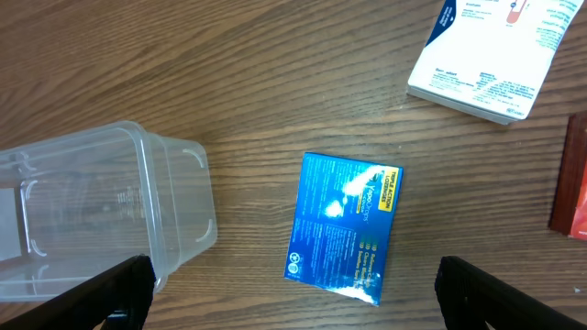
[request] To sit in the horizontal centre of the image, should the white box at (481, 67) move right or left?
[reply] Left.
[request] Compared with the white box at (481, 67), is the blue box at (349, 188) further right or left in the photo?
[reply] Left.
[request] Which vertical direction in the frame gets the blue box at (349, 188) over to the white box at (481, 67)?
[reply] Up.
